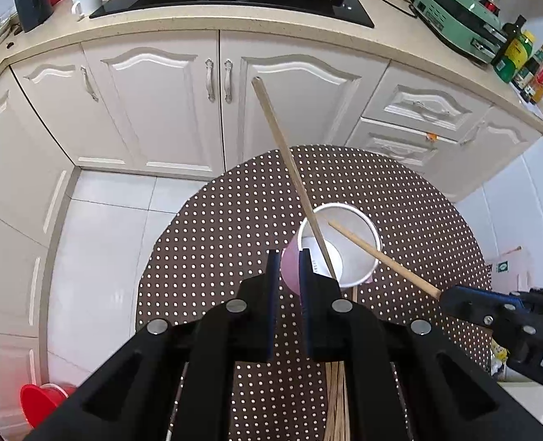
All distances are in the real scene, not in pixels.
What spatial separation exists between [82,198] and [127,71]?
30.95 inches

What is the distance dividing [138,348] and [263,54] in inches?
23.36

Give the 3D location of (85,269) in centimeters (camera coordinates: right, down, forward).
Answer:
(-82.5, 24.2, 90.0)

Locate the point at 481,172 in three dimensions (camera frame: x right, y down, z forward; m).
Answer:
(0.936, -0.189, 0.843)

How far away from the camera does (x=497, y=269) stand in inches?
27.49

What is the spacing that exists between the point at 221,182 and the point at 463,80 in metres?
0.654

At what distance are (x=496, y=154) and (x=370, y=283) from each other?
929 millimetres

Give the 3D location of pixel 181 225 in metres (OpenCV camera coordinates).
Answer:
(-0.118, 0.008, 0.323)

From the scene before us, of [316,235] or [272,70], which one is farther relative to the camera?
[272,70]

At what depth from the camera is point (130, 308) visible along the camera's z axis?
882mm

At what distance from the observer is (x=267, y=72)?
1.770 ft

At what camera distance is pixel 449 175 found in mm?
897

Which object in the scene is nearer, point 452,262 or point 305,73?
point 452,262

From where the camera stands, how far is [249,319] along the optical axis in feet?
0.272

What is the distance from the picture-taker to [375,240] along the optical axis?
22.7 cm

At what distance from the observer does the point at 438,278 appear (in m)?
0.328

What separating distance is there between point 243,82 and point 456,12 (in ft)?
2.187

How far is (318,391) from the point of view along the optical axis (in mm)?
260

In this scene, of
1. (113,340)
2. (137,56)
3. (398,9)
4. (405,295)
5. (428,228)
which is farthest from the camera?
(113,340)

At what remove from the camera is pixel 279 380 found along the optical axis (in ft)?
0.868

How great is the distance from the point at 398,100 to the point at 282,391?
702mm

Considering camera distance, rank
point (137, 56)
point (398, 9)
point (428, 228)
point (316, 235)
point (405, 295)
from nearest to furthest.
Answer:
point (316, 235) < point (405, 295) < point (428, 228) < point (137, 56) < point (398, 9)

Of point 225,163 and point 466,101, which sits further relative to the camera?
point 225,163
